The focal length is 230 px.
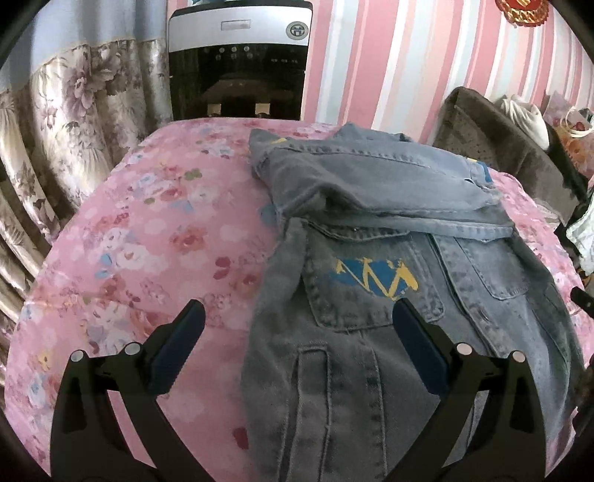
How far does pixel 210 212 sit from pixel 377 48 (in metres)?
0.86

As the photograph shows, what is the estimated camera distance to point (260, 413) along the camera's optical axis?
0.10m

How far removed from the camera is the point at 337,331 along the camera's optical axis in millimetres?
142

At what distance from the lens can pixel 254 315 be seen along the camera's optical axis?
0.13 meters

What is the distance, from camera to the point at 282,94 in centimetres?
50.8

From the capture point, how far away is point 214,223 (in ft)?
0.71

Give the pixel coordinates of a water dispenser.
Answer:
(238, 59)

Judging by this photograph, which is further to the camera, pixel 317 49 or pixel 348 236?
pixel 317 49

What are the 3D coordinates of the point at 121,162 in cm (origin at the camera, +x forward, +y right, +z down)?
(30.0, -30.6, -13.2)

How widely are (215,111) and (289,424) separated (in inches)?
27.33

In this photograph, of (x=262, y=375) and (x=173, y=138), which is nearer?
(x=262, y=375)

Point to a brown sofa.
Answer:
(498, 145)

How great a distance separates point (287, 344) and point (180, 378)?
3.09 inches

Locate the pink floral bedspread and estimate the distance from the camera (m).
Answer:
(156, 230), 0.202 m

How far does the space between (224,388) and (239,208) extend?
6.87 inches

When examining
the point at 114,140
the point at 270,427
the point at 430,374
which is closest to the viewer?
the point at 430,374

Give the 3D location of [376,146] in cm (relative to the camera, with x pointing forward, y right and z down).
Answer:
(25.2, 9.7, -11.2)

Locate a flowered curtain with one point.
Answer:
[74,122]

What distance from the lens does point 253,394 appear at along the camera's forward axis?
10.4 centimetres

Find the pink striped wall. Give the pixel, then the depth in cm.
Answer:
(390, 67), 64.5 cm

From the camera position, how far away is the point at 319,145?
0.808ft

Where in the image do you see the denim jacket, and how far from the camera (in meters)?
(390,260), 0.201 meters

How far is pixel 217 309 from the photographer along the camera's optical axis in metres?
0.16
